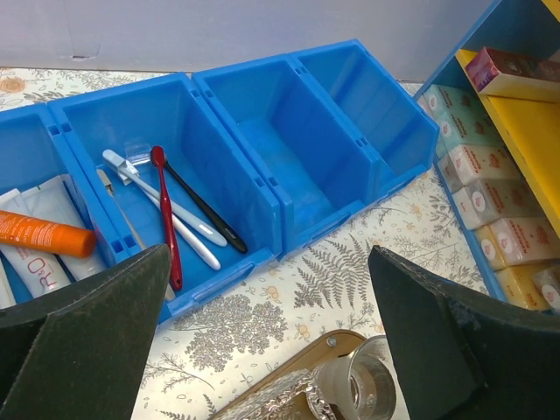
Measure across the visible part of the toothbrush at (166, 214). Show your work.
True span: about 18.2 cm
Edges: (156, 146), (178, 289)
Span in pixels = sqrt((178 - 156)^2 + (289 - 146)^2) = 145 px
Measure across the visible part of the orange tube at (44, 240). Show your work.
True span: about 3.1 cm
Edges: (42, 252), (49, 220)
Span in pixels = sqrt((49 - 42)^2 + (252 - 220)^2) = 33 px
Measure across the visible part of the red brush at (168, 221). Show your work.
True span: about 18.2 cm
Edges: (157, 146), (178, 289)
Span in pixels = sqrt((178 - 157)^2 + (289 - 146)^2) = 145 px
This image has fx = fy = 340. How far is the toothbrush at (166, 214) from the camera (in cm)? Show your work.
Distance from the camera = focal length * true span / span in pixels = 340 * 18.2 / 145 = 42.7 cm
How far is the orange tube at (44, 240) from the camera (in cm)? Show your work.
Distance from the camera = focal length * true span / span in pixels = 340 * 3.1 / 33 = 31.9 cm
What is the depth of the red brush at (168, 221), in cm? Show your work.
Distance from the camera = focal length * true span / span in pixels = 340 * 18.2 / 145 = 42.7 cm
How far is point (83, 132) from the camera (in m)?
0.368
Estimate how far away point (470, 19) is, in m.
0.676
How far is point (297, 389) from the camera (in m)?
0.279
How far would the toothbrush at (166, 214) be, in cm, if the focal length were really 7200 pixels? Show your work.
Distance from the camera = focal length * true span / span in pixels = 7200 * 18.2 / 145 = 903.7 cm
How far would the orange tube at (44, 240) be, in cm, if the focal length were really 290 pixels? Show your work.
Distance from the camera = focal length * true span / span in pixels = 290 * 3.1 / 33 = 27.2 cm
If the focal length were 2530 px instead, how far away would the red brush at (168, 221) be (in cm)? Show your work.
Distance from the camera = focal length * true span / span in pixels = 2530 * 18.2 / 145 = 317.6 cm
